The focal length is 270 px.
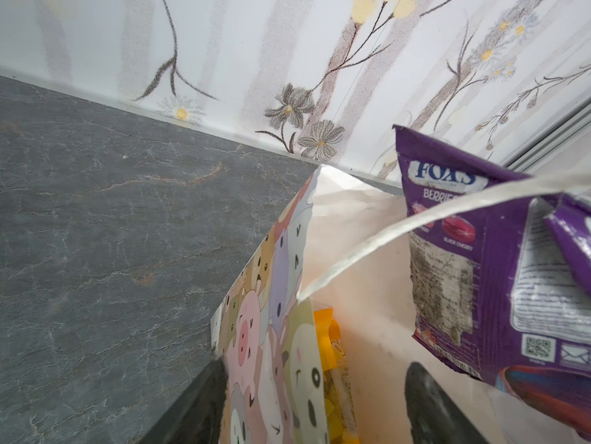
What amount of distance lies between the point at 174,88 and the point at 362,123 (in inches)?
14.74

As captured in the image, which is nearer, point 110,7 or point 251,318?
point 251,318

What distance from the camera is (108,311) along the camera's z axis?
30.4cm

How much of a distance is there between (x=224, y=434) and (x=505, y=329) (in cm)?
18.4

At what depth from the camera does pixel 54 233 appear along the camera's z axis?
0.32 meters

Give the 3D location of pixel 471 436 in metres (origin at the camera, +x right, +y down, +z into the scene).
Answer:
(0.042, 0.047, 0.061)

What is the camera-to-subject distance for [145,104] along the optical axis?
494 mm

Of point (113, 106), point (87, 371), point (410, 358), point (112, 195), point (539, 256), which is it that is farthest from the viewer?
point (113, 106)

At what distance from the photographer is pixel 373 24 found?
0.44m

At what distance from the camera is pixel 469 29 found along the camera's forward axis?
466 millimetres

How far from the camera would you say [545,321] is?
102 millimetres

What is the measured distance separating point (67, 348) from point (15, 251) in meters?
0.11

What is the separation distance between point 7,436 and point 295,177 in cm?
46.0

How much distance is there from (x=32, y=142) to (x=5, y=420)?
29.4cm

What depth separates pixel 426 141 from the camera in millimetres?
116

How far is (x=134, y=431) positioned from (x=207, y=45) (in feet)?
1.56

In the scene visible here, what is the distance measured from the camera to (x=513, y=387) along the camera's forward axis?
0.13 metres

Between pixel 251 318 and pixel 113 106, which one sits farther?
pixel 113 106

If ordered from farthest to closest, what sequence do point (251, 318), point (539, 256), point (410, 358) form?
point (410, 358) → point (251, 318) → point (539, 256)

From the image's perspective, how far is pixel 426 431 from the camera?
0.07 m

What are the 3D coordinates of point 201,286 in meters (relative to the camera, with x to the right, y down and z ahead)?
(-0.119, 0.078, 0.357)

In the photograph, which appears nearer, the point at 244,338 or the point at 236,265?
the point at 244,338

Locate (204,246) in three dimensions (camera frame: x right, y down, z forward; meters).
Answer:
(-0.125, 0.032, 0.387)
